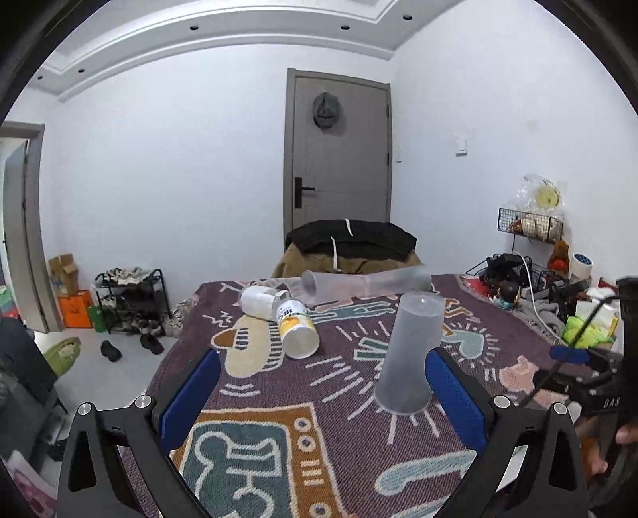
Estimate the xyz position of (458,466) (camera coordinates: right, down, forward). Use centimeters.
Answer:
(15.6, 21.4, 18.2)

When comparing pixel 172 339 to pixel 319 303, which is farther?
pixel 172 339

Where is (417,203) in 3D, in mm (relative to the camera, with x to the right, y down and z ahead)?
(688, -521, 1606)

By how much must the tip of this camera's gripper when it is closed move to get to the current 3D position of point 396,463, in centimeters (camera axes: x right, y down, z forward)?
(8.4, 17.3, 7.5)

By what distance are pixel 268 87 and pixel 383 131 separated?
3.346 ft

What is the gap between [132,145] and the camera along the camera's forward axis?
1315 mm

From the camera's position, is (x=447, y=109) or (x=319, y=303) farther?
(x=447, y=109)

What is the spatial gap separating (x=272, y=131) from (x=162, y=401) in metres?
1.939

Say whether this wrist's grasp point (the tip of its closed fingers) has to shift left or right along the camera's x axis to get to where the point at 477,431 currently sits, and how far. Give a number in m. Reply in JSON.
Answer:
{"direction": "right", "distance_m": 0.052}

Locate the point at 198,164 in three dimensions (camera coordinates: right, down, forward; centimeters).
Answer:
(-92.1, -84.6, 154.2)

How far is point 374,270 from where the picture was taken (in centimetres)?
90.4

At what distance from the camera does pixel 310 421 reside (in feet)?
0.885

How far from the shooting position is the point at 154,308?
158.5 cm

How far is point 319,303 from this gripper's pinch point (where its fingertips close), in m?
0.465

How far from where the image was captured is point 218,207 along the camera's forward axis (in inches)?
66.55

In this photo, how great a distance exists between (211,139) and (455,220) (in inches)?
69.56

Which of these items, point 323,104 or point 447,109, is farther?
point 323,104

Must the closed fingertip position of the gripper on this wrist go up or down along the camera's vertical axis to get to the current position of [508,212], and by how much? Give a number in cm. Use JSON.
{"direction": "up", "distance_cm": 29.4}

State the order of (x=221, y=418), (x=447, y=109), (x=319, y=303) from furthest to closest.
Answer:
1. (x=447, y=109)
2. (x=319, y=303)
3. (x=221, y=418)

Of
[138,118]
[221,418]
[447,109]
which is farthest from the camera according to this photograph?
[138,118]

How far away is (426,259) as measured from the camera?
5.116 ft

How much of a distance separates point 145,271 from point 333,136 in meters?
1.846

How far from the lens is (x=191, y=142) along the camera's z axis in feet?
4.817

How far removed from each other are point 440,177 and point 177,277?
2.073 meters

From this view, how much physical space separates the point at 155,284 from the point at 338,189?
165.7 cm

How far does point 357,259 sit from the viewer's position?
92.9 centimetres

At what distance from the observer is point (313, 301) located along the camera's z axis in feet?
1.919
